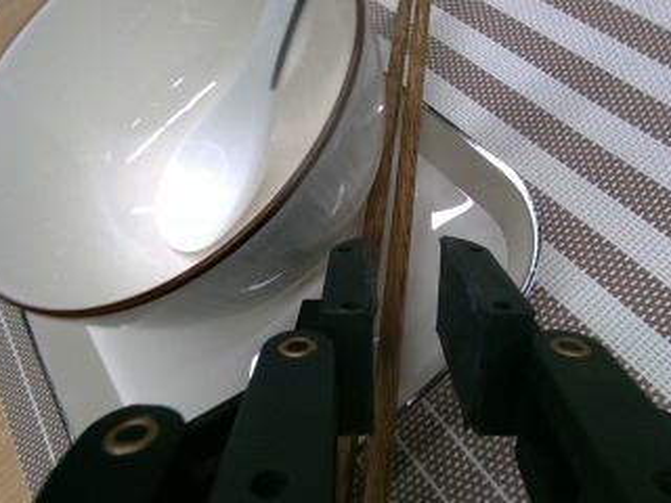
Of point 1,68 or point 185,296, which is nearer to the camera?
point 185,296

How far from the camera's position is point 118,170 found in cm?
15.1

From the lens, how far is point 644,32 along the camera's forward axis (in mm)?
143

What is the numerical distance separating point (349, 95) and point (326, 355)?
50 millimetres

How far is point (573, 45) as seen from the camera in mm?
150

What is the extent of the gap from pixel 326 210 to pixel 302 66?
0.04 metres

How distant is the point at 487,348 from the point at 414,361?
2.05 inches

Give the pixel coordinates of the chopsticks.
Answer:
(403, 210)

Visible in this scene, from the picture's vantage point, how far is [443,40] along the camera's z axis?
0.554ft

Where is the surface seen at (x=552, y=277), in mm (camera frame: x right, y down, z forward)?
(63, 8, 129)

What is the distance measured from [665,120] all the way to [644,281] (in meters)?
0.05

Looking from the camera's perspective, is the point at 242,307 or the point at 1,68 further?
the point at 1,68

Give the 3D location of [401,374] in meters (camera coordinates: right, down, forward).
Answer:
(0.018, 0.034, 0.125)

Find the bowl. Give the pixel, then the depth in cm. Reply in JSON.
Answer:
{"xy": [105, 135], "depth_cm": 14.9}

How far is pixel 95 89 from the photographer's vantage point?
0.14 metres

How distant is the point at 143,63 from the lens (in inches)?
5.83

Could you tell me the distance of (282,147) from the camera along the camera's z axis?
0.13 meters

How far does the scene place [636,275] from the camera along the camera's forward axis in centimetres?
12.2
